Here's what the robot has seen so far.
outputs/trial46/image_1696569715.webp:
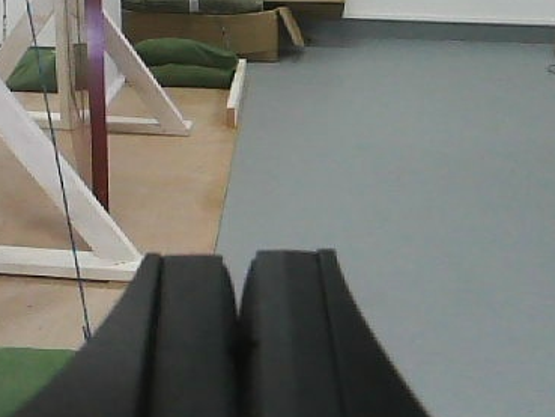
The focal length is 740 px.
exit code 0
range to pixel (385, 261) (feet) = 6.4
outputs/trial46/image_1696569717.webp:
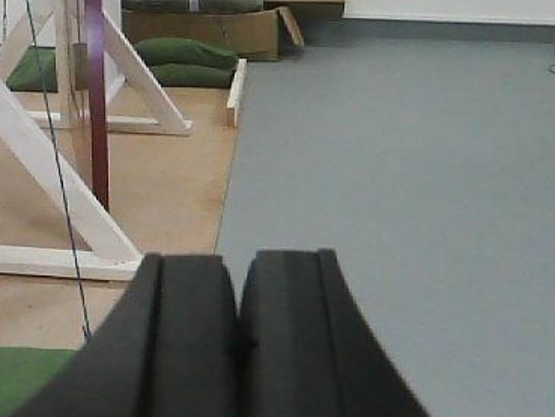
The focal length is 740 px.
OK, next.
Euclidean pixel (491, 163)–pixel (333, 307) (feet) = 8.3
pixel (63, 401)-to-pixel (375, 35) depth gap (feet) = 12.9
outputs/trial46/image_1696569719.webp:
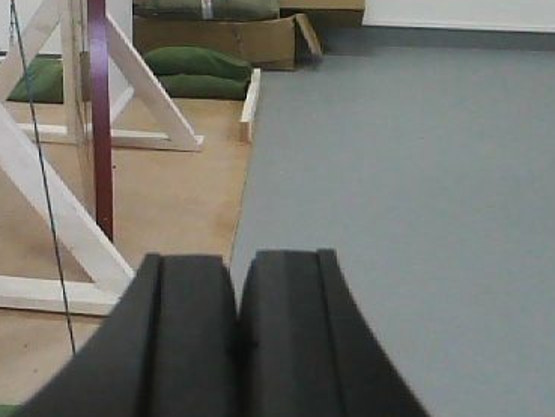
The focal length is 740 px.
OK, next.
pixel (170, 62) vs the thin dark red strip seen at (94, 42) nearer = thin dark red strip seen at (94, 42)
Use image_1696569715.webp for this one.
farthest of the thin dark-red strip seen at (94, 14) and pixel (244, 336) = thin dark-red strip seen at (94, 14)
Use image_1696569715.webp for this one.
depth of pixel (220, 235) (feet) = 6.6
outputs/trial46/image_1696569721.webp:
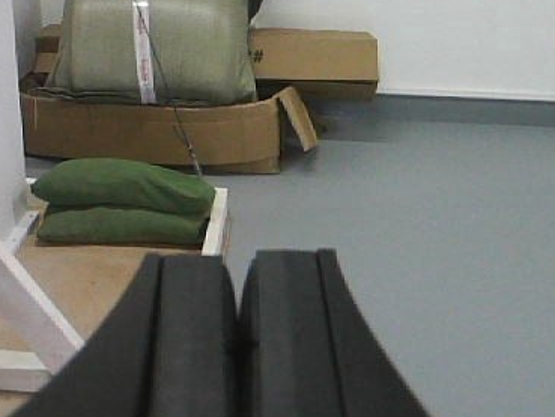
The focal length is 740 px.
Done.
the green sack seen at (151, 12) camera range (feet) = 7.2
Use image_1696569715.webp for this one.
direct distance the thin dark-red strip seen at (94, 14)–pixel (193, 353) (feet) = 5.2
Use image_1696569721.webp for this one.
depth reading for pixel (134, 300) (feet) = 0.4
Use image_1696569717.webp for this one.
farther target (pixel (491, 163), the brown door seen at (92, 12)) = pixel (491, 163)
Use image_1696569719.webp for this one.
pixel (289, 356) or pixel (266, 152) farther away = pixel (266, 152)
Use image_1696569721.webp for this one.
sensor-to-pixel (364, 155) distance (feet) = 8.4
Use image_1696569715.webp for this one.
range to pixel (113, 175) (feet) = 7.5
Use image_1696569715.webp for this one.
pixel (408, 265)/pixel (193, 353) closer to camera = pixel (193, 353)
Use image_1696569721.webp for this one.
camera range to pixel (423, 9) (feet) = 8.8
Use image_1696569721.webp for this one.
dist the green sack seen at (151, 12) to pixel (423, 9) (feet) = 3.5
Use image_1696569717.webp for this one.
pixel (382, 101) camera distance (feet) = 10.0
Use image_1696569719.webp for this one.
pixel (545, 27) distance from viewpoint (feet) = 12.5
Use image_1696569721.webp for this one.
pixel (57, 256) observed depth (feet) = 6.2
